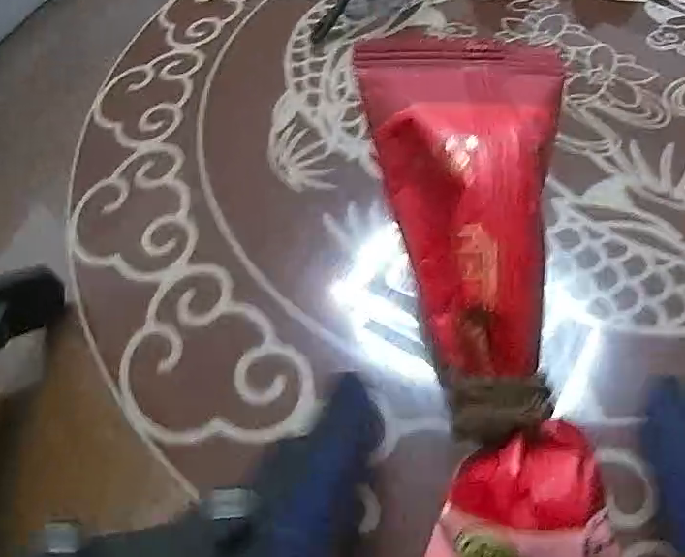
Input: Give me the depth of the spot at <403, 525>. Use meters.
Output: About 0.119m
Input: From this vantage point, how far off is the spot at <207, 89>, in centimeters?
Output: About 21.0cm
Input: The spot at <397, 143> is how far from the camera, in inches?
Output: About 4.4in
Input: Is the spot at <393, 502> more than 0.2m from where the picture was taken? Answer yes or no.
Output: No
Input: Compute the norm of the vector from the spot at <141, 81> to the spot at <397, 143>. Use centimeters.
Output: About 15.6cm
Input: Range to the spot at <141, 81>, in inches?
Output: About 8.8in
